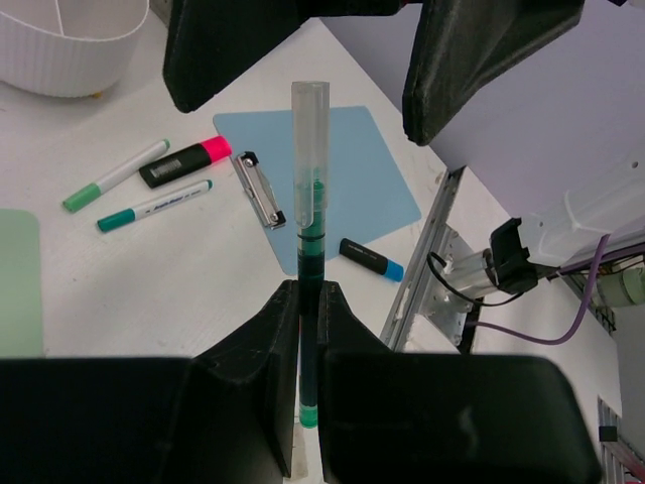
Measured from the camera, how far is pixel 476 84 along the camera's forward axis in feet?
0.294

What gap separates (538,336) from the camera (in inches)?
30.08

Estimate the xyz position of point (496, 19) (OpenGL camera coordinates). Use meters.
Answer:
(0.040, 0.053, -0.091)

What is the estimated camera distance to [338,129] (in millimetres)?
611

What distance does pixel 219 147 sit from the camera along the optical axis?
1.441 ft

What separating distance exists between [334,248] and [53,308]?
0.311 m

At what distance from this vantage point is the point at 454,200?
2.409ft

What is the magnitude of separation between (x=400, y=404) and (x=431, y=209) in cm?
69.3

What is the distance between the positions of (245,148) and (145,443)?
0.479m

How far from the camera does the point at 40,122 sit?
34.9cm

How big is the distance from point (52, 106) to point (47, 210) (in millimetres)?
106

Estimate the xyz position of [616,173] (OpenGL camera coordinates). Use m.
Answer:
(0.295, 0.074, -0.394)

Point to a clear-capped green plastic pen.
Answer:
(309, 202)

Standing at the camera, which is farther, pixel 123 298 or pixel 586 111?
pixel 586 111

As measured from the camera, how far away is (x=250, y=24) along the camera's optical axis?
0.407 feet

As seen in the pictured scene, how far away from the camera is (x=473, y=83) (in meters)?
0.087

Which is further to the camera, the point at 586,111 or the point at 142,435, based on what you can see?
the point at 586,111

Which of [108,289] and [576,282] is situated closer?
[108,289]
